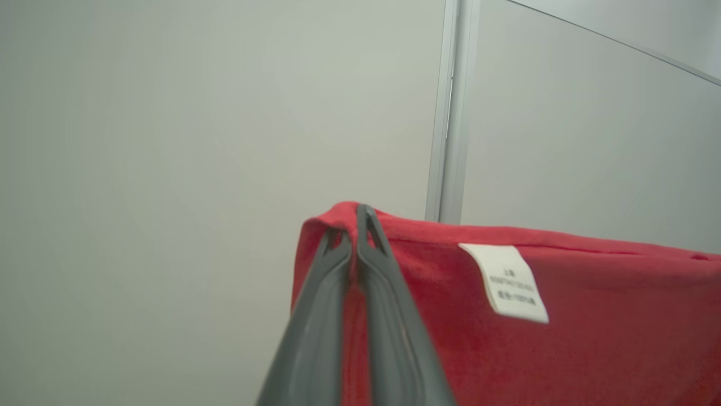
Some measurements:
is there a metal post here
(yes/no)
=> yes
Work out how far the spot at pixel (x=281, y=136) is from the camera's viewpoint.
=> 451 mm
